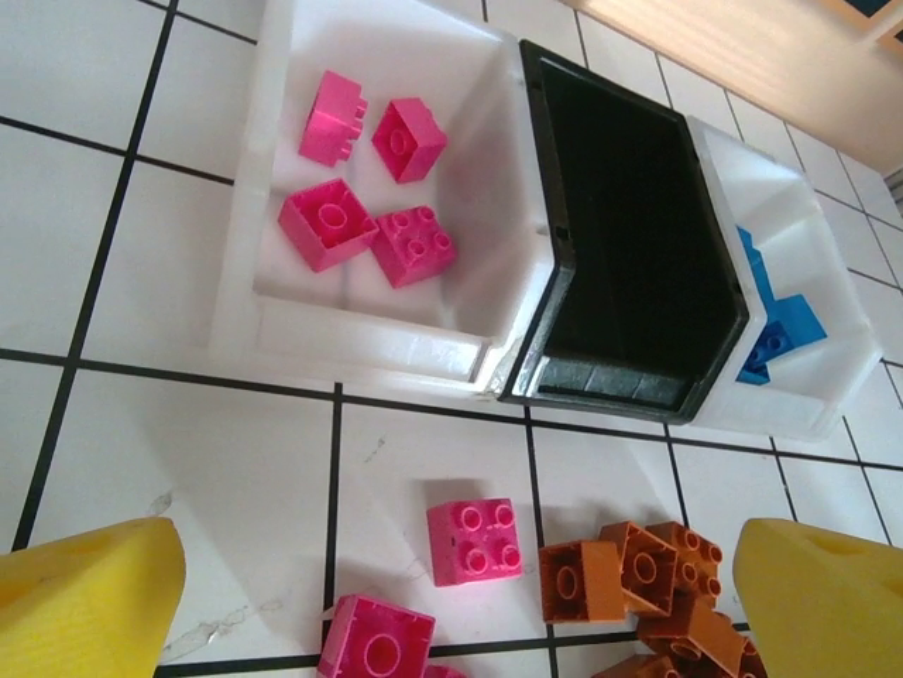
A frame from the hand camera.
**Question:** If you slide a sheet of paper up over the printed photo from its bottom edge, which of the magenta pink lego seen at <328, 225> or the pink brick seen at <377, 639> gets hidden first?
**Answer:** the pink brick

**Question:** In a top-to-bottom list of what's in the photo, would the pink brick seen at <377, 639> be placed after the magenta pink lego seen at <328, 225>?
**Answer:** yes

